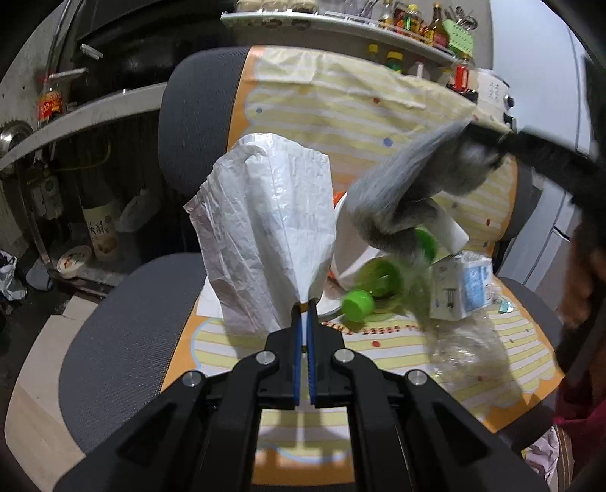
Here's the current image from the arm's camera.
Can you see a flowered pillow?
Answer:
no
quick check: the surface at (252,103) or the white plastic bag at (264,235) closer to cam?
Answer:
white plastic bag at (264,235)
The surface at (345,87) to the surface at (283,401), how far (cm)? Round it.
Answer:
38
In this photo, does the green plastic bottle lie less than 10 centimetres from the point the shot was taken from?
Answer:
no
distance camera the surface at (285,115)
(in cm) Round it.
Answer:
30
